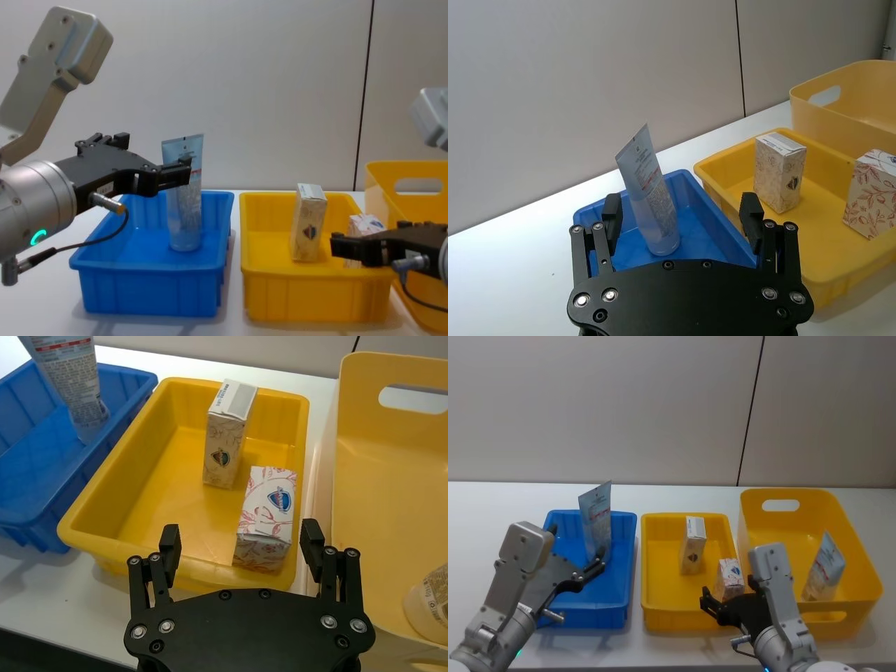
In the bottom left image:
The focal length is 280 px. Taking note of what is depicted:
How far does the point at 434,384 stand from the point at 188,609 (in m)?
0.347

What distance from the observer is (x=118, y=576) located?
0.254 metres

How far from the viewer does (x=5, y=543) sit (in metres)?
0.275

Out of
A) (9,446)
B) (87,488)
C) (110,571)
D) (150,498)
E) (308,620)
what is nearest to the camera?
(308,620)

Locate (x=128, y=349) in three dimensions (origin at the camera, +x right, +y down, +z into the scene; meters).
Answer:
(-0.182, -0.293, 0.527)

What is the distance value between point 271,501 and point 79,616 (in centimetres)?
18.9

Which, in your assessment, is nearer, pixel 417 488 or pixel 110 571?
pixel 110 571

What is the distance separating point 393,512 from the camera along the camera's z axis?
301mm

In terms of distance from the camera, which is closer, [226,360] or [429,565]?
[429,565]

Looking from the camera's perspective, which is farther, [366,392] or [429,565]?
[366,392]

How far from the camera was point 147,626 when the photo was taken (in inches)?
4.33

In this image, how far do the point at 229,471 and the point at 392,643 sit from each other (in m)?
0.195

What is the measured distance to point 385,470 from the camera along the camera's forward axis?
0.338m

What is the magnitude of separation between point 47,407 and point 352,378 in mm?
388

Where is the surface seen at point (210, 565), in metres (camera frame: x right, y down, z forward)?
(-0.009, 0.041, 0.190)

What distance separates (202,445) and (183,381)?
0.256 feet

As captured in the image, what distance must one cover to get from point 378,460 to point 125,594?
327 mm

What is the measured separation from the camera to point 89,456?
0.839 ft

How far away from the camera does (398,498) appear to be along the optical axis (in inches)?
12.28

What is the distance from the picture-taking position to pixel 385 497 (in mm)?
313

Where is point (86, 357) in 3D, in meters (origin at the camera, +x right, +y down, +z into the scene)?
(-0.139, -0.148, 0.279)

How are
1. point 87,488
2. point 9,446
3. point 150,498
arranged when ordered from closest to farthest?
point 87,488 < point 150,498 < point 9,446

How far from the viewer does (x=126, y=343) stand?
519mm
